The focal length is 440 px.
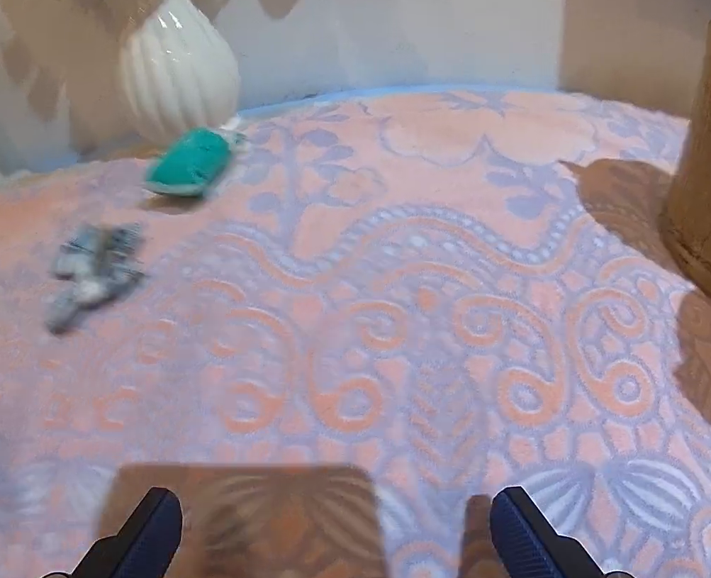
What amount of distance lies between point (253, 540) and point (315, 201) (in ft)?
0.55

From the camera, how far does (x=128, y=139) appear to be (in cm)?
40.5

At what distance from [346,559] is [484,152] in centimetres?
22.2

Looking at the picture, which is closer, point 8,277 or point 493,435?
point 493,435

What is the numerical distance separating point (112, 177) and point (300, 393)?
10.43 inches

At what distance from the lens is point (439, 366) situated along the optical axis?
15.0cm

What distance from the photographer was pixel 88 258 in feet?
0.66

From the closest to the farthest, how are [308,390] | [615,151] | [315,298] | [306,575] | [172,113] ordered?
[306,575] → [308,390] → [315,298] → [615,151] → [172,113]

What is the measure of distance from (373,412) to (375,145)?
17.8cm

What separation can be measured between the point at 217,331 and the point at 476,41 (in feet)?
1.06

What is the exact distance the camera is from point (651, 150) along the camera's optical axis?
23.8 centimetres

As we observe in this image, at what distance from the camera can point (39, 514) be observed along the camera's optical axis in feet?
0.41

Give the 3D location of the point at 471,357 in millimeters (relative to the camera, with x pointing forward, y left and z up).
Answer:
(151, -42, -24)

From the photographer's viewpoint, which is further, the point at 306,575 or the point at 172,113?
the point at 172,113

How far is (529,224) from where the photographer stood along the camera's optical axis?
0.644ft

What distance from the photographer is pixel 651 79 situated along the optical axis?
0.31 metres

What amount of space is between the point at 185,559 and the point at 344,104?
0.30m

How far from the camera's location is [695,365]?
0.13 m

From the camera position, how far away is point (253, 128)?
0.31 meters

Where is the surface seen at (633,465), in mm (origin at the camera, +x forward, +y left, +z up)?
(113, -92, -52)

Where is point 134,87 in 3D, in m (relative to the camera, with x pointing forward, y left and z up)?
(0.259, 0.150, 0.151)

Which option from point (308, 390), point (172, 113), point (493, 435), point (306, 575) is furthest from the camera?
point (172, 113)

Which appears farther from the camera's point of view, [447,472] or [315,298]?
[315,298]
